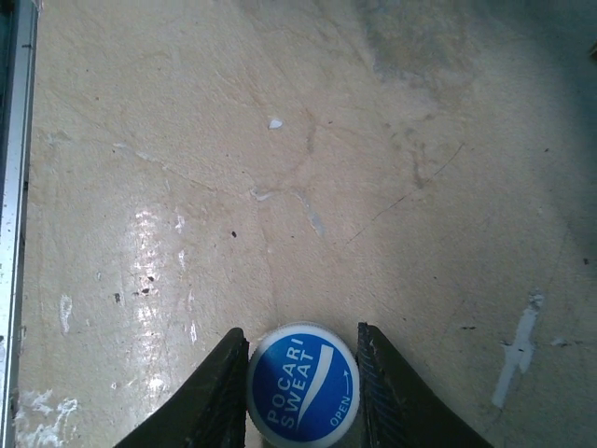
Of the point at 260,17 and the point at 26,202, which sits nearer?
the point at 26,202

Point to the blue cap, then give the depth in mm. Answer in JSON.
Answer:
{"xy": [300, 385], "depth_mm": 89}

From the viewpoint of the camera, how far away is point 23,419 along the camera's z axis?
0.10 meters

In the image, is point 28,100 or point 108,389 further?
point 28,100

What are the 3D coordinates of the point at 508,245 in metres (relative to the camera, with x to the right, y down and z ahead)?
(0.070, 0.008, 0.121)

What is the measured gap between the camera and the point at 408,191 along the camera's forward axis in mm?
127

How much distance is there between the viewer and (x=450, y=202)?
4.96 inches

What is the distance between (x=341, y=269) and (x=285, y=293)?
0.064 ft

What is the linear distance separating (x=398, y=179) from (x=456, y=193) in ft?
0.07

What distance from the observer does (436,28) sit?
0.15 meters

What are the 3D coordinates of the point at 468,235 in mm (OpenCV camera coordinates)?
(57, 5, 122)

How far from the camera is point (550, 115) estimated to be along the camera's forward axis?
0.14 m

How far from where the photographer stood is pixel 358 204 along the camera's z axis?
12.5 centimetres

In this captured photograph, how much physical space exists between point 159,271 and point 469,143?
118 millimetres

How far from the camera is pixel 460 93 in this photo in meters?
0.14

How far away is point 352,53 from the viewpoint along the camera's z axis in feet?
0.48

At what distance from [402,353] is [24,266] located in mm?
125
